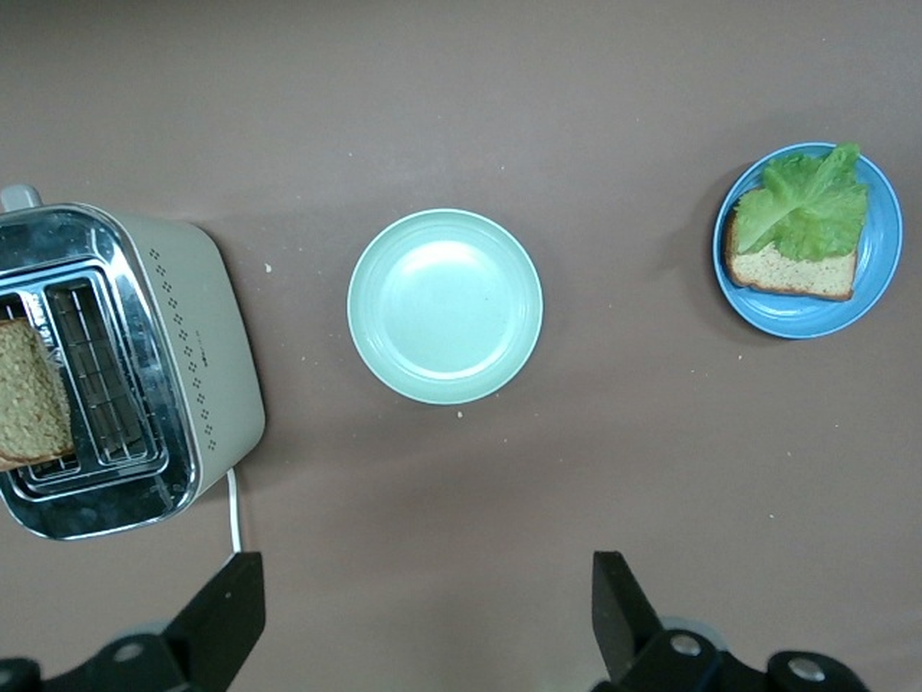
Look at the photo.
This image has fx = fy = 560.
**Question:** Cutting the print down the middle and keeping only the right piece, would you still have most of the toaster?
**Answer:** no

**Question:** Pushing it toward the image centre, which direction does the toaster go: left or right?
**Answer:** right

